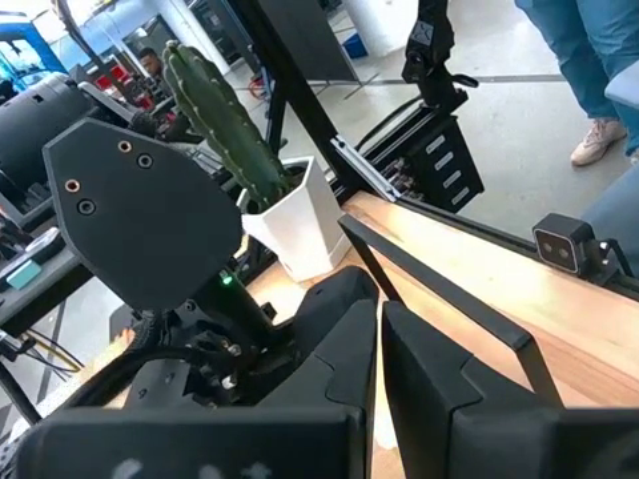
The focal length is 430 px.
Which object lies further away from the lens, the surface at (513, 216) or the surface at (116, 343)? The surface at (513, 216)
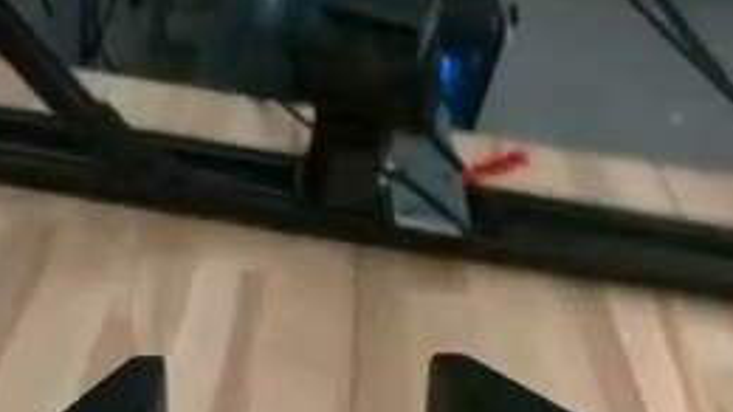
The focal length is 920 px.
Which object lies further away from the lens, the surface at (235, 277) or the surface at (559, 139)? The surface at (559, 139)
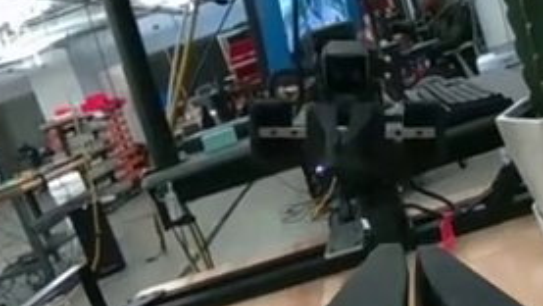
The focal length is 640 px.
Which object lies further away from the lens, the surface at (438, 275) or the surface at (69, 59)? The surface at (69, 59)
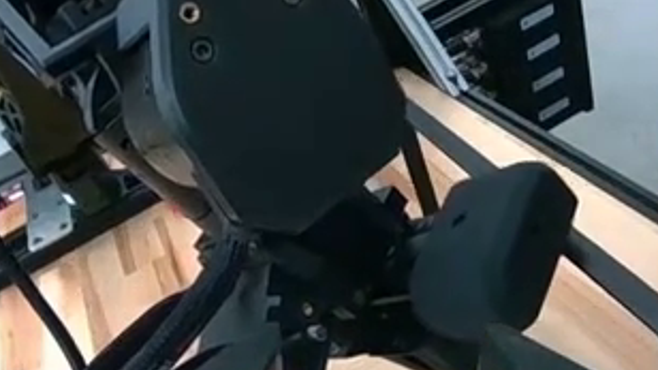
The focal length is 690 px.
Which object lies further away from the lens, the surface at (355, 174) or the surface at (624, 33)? The surface at (624, 33)
